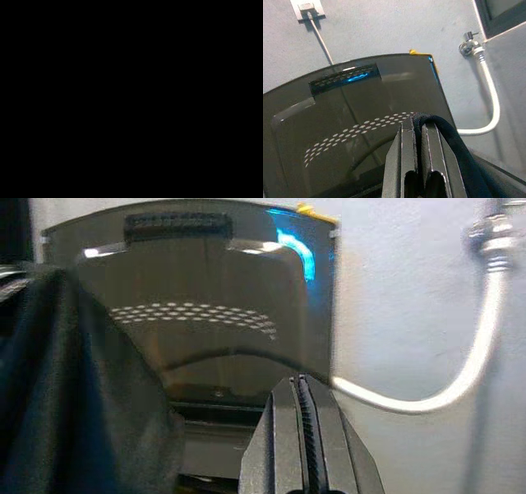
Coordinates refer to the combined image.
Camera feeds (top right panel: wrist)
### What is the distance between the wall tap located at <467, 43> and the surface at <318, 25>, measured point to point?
50.4cm

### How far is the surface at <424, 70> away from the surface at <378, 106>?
14.2cm

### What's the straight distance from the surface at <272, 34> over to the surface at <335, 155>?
39.8cm

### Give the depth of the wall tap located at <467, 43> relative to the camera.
59.4cm

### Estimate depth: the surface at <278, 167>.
32.5cm

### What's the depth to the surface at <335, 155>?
35.6cm

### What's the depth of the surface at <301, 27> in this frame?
49.3cm

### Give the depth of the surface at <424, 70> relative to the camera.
40.1cm

